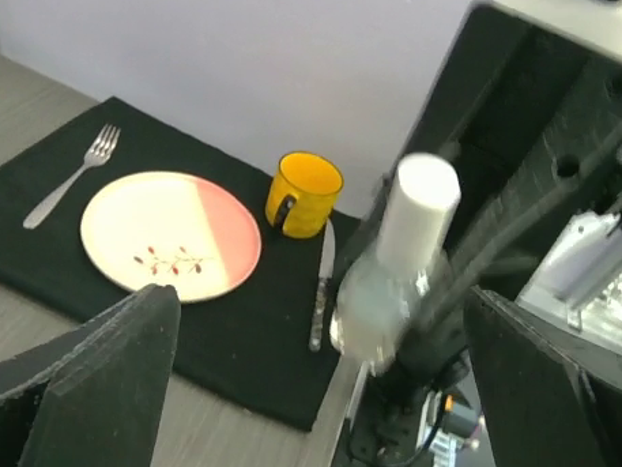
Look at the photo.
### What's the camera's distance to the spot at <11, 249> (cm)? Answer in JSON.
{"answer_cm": 56.9}

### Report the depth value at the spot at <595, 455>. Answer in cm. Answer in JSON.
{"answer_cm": 7.7}

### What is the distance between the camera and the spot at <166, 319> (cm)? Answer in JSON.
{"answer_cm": 14.0}

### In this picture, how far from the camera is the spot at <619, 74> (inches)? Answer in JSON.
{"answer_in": 6.7}

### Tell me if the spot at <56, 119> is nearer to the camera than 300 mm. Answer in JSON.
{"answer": false}

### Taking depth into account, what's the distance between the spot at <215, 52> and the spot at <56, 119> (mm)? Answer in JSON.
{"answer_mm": 239}

